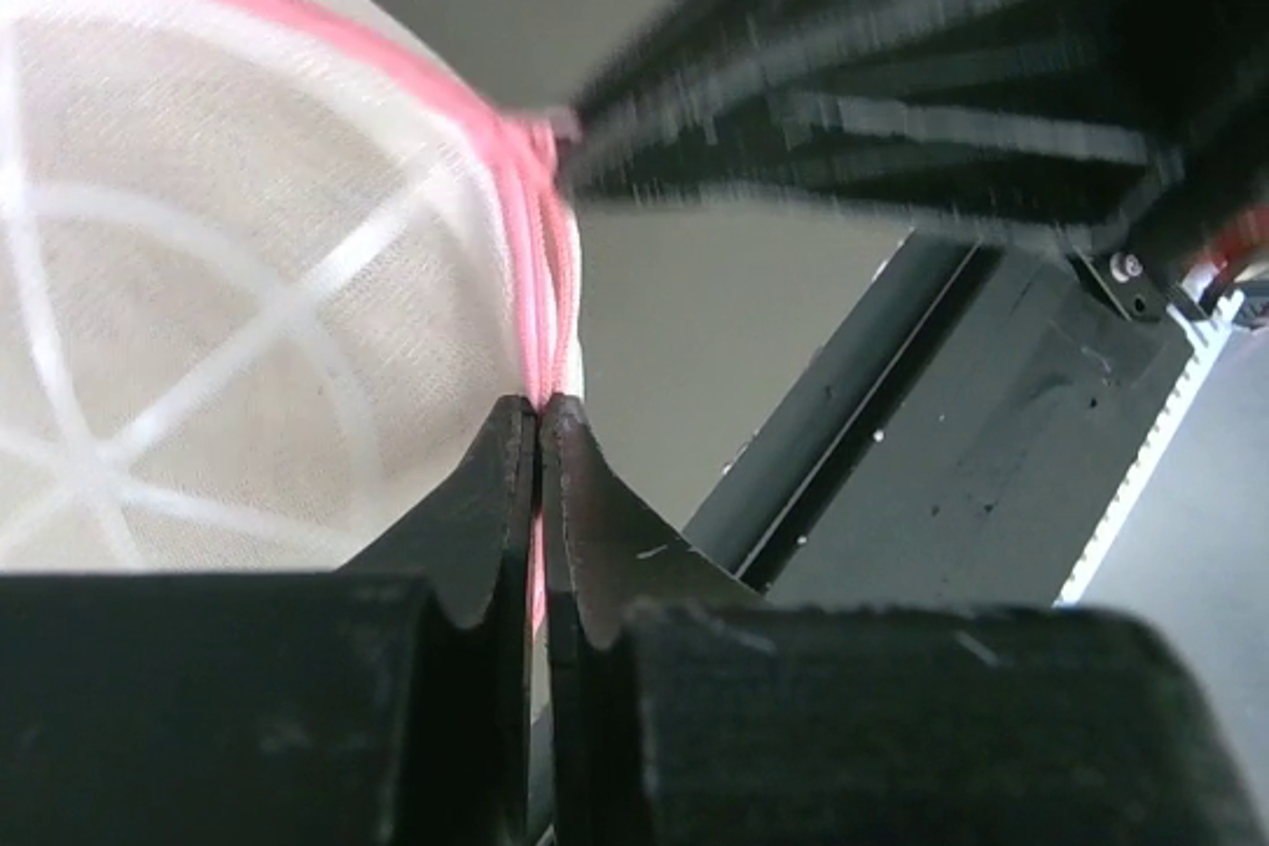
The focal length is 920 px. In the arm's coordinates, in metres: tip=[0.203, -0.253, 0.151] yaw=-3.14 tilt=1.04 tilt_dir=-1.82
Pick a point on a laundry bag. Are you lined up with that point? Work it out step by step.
Laundry bag: pixel (164, 267)
Spot straight below the gripper: (367, 416)
Error right in the image ≈ -0.058 m
Error up in the image ≈ 0.024 m
Image right, in the arm's axes = (cos(yaw), sin(yaw)) = (cos(-3.14), sin(-3.14)) = (-1.000, -0.002)
Image up, in the arm's axes = (-sin(yaw), cos(yaw)) = (0.002, -1.000)
Move = error right × image right + error up × image up = -0.058 × (-1.000, -0.002) + 0.024 × (0.002, -1.000) = (0.058, -0.024) m
Target = tip + move = (0.203, -0.253) + (0.058, -0.024) = (0.261, -0.277) m
Length of the move = √(0.058² + (-0.024)²) = 0.063 m
Lined up (within 0.02 m)? 0.063 ≥ 0.02, so no
